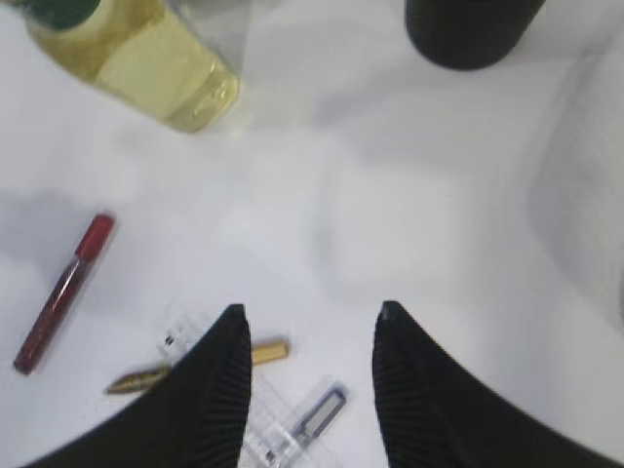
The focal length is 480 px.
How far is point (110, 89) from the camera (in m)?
0.251
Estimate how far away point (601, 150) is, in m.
0.305
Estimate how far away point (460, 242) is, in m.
0.314
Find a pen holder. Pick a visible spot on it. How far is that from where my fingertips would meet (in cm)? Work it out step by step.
Where the fingertips would meet: pixel (309, 316), depth ≈ 12.1 cm
Pen holder: pixel (462, 34), depth ≈ 27.0 cm
Ahead = object depth - fingertip depth = 27.0 - 12.1 = 14.9 cm
Right of the fingertips ≈ 8.4 cm
Down from the fingertips ≈ -12.7 cm
Distance = √(ahead² + right² + down²) = √(14.9² + 8.4² + (-12.7)²) = 21.3 cm
